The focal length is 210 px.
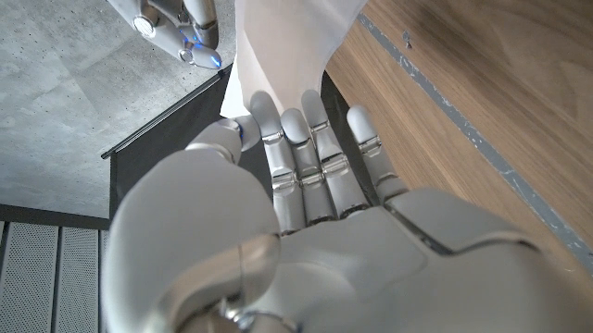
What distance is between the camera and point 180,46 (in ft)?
0.573

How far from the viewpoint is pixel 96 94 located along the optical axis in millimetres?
770

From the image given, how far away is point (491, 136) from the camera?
0.217m

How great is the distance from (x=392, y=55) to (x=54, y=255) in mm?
1670

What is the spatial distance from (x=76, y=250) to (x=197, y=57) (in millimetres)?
1574

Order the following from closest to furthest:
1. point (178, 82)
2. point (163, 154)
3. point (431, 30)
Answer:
1. point (431, 30)
2. point (163, 154)
3. point (178, 82)

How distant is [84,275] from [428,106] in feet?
5.570

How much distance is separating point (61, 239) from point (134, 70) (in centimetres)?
102.5

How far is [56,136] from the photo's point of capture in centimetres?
82.8

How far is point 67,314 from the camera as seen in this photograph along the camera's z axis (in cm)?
100.6

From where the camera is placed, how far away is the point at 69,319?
3.301 feet

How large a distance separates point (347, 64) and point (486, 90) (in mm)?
322

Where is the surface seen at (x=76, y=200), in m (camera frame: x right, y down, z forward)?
(-1.190, 0.144, 1.138)

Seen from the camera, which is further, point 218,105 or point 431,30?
point 218,105

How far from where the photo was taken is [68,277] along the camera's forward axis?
1.075 meters

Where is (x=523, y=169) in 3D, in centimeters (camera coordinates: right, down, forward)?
(22.5, -0.2, 20.1)

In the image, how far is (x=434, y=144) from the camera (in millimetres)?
311

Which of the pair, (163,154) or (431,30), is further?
(163,154)

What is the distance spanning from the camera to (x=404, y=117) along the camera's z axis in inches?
13.96

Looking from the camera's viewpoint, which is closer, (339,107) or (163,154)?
(339,107)

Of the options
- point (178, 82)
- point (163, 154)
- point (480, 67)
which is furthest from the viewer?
point (178, 82)

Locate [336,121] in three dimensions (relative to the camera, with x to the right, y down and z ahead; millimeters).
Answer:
(132, -136, 608)

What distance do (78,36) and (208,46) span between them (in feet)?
2.547
